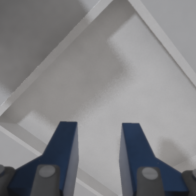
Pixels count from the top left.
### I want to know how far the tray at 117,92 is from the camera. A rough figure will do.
Approx. 0.12 meters

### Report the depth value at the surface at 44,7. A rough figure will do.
Approx. 0.10 meters

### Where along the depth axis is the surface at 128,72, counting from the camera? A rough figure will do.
Approx. 0.11 meters

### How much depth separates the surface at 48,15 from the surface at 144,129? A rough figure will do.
Approx. 0.03 meters

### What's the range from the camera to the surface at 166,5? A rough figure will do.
Approx. 0.10 meters

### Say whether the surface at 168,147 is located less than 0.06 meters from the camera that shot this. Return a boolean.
False

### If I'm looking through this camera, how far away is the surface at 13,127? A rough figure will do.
Approx. 0.13 meters

